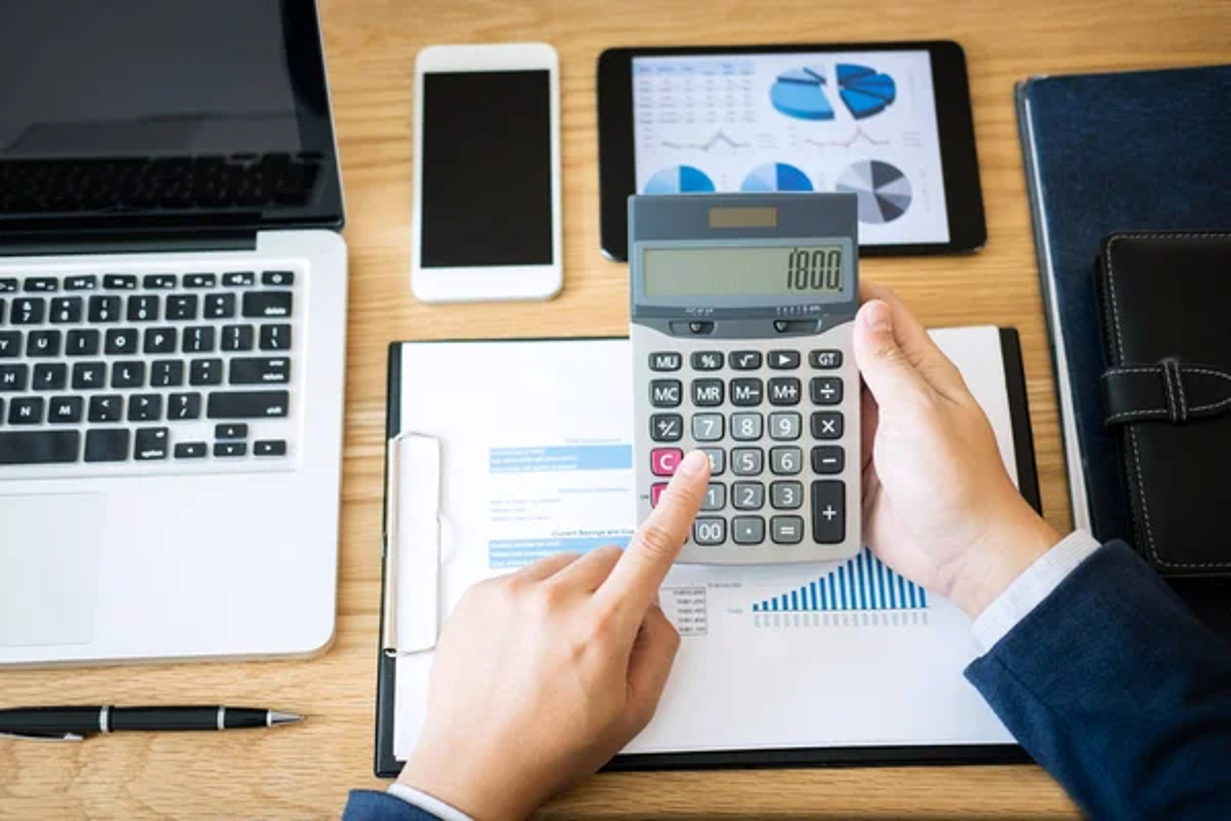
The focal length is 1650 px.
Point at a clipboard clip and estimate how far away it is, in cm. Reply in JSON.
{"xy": [411, 544], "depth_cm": 79.8}
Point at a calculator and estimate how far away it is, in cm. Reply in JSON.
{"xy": [747, 370], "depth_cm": 79.1}
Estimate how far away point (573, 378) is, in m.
0.83
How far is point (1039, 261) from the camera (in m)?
0.86
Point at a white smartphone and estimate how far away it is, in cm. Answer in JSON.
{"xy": [487, 173], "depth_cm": 86.8}
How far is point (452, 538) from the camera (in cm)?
79.9
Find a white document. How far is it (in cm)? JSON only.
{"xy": [727, 618], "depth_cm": 78.3}
